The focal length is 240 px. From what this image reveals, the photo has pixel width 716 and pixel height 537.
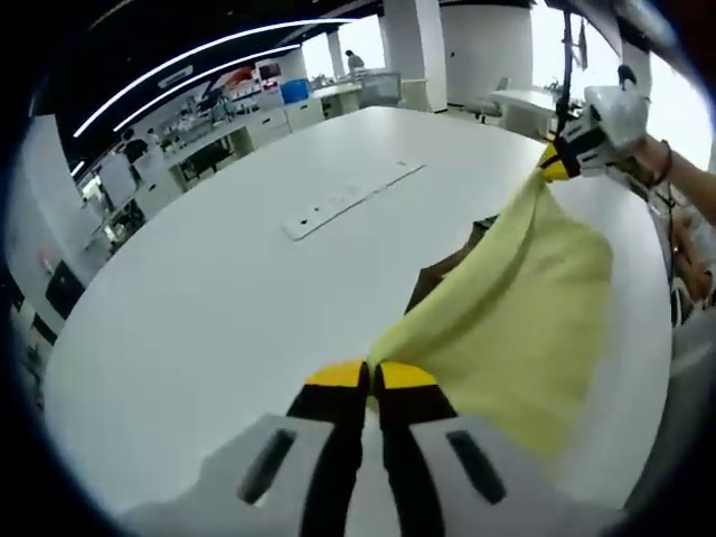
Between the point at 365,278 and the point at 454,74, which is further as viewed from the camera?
the point at 454,74

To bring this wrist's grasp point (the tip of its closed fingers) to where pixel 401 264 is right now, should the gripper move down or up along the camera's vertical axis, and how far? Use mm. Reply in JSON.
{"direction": "up", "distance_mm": 49}

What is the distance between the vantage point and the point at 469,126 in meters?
0.61

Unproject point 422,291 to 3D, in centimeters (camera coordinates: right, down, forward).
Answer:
(5.5, 2.8, 23.2)

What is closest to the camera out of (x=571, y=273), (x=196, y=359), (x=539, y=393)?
(x=539, y=393)

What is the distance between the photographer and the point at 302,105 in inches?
73.09

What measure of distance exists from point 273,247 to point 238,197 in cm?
24.7

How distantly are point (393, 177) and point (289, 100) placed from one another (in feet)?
7.96

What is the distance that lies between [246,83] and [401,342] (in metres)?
6.56

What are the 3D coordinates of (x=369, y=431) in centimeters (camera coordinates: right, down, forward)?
(0.2, 13.1, 15.1)

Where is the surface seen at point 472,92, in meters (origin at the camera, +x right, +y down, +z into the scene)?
(2.171, -3.544, 3.581)

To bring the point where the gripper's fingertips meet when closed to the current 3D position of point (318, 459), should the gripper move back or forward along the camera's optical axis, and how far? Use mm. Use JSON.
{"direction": "back", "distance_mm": 79}

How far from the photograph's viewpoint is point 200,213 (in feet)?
1.50

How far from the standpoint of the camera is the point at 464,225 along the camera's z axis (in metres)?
0.30

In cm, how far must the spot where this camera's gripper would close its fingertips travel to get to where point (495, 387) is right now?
10.0

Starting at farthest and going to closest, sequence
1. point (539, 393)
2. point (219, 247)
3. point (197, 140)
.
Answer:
1. point (197, 140)
2. point (219, 247)
3. point (539, 393)

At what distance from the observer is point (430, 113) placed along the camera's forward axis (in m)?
0.77

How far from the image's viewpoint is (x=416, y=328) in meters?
0.14

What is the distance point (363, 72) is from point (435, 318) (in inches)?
157.91

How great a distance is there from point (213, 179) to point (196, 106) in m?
5.77

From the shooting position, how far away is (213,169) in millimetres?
2347

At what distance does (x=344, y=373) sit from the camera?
0.10 m

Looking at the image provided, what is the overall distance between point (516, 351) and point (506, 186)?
1.063 ft

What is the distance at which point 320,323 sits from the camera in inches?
8.91

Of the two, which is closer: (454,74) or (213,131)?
(213,131)

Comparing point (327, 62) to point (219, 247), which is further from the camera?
point (327, 62)

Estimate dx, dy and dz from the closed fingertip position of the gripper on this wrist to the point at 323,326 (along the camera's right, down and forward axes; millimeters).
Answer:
(-41, 11, 100)
